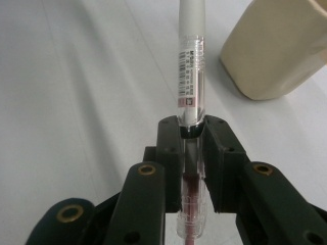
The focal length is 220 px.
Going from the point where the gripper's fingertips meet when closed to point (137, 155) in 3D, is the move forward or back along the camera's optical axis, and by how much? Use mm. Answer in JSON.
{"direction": "forward", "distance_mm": 61}

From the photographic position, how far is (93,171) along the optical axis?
0.16 meters

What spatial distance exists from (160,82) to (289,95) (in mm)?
172

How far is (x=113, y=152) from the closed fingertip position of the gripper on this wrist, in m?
0.08

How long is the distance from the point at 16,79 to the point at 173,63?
5.64 inches

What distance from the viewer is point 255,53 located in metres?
0.21

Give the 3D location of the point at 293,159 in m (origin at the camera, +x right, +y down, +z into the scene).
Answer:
(0.133, 0.038, 0.220)

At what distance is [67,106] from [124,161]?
0.06 m

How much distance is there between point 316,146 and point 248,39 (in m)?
0.14

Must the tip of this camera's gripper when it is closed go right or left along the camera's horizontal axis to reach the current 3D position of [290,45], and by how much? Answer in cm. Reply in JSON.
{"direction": "right", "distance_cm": 9.3}

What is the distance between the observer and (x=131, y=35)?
9.52 inches

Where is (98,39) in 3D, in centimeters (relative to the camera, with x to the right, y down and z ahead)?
(-6.5, -8.3, 22.4)

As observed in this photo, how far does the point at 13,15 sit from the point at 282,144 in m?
0.29

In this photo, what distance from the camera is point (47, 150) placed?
0.15 metres

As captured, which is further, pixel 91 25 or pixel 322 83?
pixel 322 83

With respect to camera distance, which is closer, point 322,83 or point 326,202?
point 326,202

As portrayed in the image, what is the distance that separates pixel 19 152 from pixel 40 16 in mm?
141

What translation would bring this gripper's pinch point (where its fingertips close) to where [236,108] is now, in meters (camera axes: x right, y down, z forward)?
(0.065, -0.023, 0.121)

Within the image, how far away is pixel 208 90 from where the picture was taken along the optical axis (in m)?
0.23

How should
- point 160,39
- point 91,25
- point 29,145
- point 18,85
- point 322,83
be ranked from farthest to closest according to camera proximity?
point 322,83
point 160,39
point 91,25
point 18,85
point 29,145

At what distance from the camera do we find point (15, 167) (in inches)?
5.67

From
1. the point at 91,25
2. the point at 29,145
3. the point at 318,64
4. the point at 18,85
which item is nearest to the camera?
the point at 29,145

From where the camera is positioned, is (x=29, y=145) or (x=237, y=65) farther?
(x=237, y=65)

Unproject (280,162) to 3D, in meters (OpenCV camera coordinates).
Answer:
(0.115, 0.040, 0.213)

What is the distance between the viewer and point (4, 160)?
14.4 centimetres

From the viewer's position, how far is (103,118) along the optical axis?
0.18m

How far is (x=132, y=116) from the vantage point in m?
0.19
